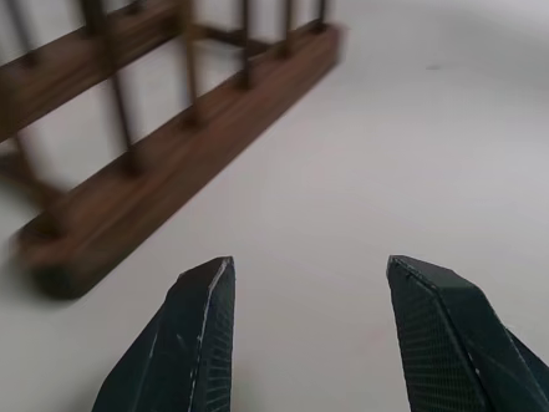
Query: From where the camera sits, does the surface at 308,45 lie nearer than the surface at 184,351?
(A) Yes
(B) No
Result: (B) No
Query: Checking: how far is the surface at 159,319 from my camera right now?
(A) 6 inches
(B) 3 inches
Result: (B) 3 inches
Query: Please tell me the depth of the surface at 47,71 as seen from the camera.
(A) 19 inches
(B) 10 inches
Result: (B) 10 inches
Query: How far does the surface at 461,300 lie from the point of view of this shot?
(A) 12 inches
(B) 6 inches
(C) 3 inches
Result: (C) 3 inches
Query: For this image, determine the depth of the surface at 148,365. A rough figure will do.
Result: 3 inches
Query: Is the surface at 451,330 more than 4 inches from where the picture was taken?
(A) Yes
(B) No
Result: (B) No
